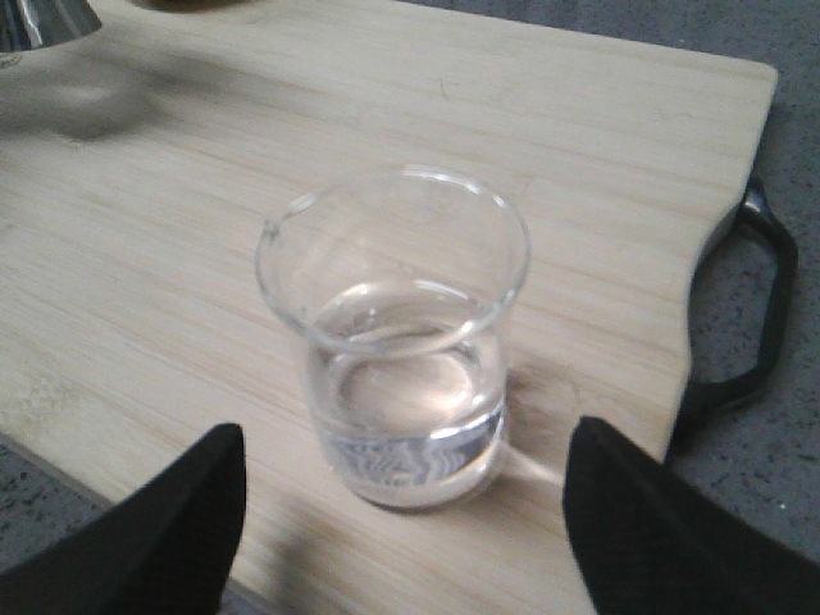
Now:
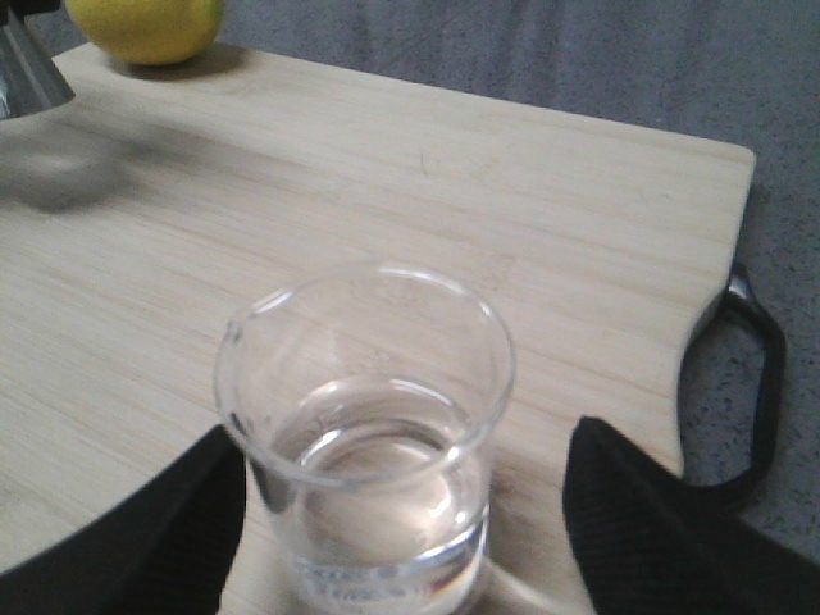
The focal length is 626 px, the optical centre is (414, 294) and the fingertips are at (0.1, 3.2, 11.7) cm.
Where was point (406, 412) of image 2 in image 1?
[428, 314]
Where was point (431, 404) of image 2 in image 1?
[450, 305]
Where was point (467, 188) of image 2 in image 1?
[486, 111]
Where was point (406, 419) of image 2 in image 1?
[428, 320]
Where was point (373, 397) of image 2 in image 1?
[398, 299]
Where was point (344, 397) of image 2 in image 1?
[372, 300]
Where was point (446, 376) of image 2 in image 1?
[464, 272]
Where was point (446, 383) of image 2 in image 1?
[464, 279]
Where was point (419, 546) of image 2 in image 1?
[442, 424]
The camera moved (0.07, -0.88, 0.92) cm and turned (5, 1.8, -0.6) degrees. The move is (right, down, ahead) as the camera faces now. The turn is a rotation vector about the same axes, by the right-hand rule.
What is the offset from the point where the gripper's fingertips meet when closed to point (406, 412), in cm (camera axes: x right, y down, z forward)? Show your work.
Same point in image 1: (428, 314)
Lens distortion: small
With the camera's turn undone = (428, 314) rotated by (-5, -1.8, 0.6) degrees = (408, 369)
Disparity in y = 369 - 412 = -43 px
Pixels from centre = 369 - 294 = 75 px
Depth = (focal length * move down - pixels from centre * move ahead) / disparity = (626 * (-0.88) - 75 * 0.92) / (-43) = (-550.88 - 69) / (-43) = -619.88 / (-43) = 14.4 cm
Right of the camera = (x - centre x) * depth / focal length = (406 - 414) * 14.4 / 626 = -0.2 cm
Down from the camera = (y - centre y) * depth / focal length = (412 - 294) * 14.4 / 626 = 2.7 cm
Offset = (right, down, depth) - fingertips = (-0.2, 2.7, 14.4) - (0.1, 3.2, 11.7) = (-0.3, -0.5, 2.7) cm
Between the fingers? no
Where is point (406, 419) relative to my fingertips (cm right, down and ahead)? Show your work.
Same point in image 1: (428, 320)
Lens distortion: small
With the camera's turn undone = (428, 320) rotated by (-5, -1.8, 0.6) degrees = (408, 375)
Disparity in y = 375 - 419 = -44 px
Pixels from centre = 375 - 294 = 81 px
Depth = (focal length * move down - pixels from centre * move ahead) / disparity = (626 * (-0.88) - 81 * 0.92) / (-44) = (-550.88 - 74.52) / (-44) = -625.4 / (-44) = 14.2 cm
Right of the camera = (x - centre x) * depth / focal length = (406 - 414) * 14.2 / 626 = -0.2 cm
Down from the camera = (y - centre y) * depth / focal length = (419 - 294) * 14.2 / 626 = 2.8 cm
Offset = (right, down, depth) - fingertips = (-0.2, 2.8, 14.2) - (0.1, 3.2, 11.7) = (-0.3, -0.4, 2.5) cm
Between the fingers? no
